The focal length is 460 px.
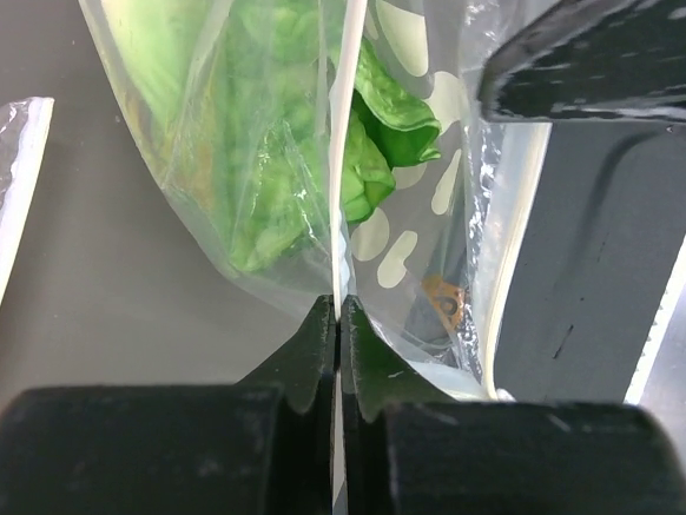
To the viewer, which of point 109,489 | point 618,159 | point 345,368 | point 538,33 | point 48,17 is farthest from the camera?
point 618,159

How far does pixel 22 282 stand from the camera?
9.51 inches

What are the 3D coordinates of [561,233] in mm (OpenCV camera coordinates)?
(136, -15, 288)

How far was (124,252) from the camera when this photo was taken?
0.250m

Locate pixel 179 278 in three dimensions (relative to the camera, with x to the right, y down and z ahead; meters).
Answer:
(-0.091, 0.012, 0.256)

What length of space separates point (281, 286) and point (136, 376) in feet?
0.311

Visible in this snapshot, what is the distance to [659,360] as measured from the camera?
1.003 feet

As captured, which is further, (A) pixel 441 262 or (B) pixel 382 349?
(A) pixel 441 262

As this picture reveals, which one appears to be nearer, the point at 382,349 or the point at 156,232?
the point at 382,349

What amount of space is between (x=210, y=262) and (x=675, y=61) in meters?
0.230

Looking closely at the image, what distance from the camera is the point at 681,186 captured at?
0.298 meters

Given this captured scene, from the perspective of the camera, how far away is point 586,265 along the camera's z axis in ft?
0.957

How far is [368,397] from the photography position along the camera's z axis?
2.98 inches

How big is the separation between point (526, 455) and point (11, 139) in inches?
9.44

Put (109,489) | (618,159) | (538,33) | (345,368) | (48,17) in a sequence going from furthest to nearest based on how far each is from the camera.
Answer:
1. (618,159)
2. (48,17)
3. (345,368)
4. (538,33)
5. (109,489)

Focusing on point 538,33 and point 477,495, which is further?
point 538,33

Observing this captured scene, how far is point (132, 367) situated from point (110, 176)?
0.106 meters

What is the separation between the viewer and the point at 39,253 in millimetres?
242

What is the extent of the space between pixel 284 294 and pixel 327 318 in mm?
141

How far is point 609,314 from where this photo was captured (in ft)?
0.973

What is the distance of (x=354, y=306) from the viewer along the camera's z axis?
0.450 ft

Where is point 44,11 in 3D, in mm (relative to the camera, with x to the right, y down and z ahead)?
(-157, -129, 234)

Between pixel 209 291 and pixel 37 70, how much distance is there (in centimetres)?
14.8
